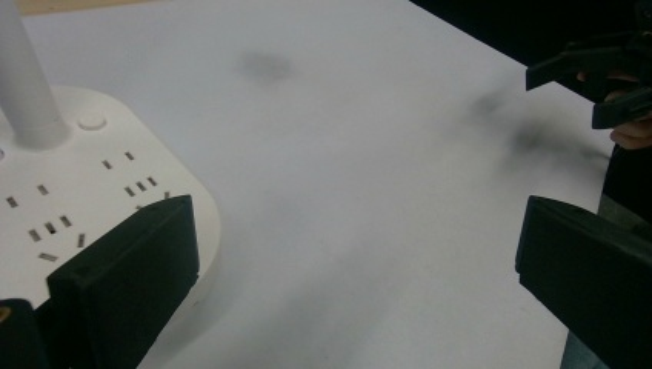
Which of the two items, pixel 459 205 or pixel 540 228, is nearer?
pixel 540 228

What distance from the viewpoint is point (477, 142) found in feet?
1.191

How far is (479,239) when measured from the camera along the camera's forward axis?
0.893ft

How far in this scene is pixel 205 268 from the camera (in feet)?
0.547

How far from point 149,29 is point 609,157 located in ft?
1.829

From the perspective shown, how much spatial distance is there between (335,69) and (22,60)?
0.285m

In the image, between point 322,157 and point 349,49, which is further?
point 349,49

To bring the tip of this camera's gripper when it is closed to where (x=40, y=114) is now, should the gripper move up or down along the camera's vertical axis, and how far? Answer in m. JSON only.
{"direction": "up", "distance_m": 0.044}

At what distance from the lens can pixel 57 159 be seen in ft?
0.598

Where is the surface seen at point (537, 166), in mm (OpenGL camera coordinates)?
(231, 20, -363)

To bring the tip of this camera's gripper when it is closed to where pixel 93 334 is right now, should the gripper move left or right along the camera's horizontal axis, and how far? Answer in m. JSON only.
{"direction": "left", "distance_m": 0.048}

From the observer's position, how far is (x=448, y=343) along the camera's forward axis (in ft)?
0.682

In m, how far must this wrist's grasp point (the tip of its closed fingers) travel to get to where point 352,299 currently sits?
0.118

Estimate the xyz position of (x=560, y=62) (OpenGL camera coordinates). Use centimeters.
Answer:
(23.9, 12.5, -33.8)

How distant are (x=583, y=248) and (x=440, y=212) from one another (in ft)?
0.703

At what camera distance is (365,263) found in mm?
230

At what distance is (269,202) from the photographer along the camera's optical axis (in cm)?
24.3

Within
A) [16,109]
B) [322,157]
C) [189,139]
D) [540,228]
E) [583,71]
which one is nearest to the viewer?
[540,228]

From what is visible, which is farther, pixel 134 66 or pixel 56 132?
pixel 134 66

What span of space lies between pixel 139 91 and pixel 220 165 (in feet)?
0.341

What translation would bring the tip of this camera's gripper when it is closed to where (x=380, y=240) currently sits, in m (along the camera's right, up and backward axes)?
(0.030, -0.034, -0.133)

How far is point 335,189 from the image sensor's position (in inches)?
10.50

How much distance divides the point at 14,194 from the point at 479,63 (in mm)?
541

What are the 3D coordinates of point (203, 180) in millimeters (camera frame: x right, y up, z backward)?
(-88, 3, -240)

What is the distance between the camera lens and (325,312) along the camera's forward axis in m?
0.201

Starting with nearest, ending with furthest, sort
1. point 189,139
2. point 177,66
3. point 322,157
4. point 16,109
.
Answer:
point 16,109 → point 189,139 → point 322,157 → point 177,66

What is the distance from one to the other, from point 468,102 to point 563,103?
18.4 centimetres
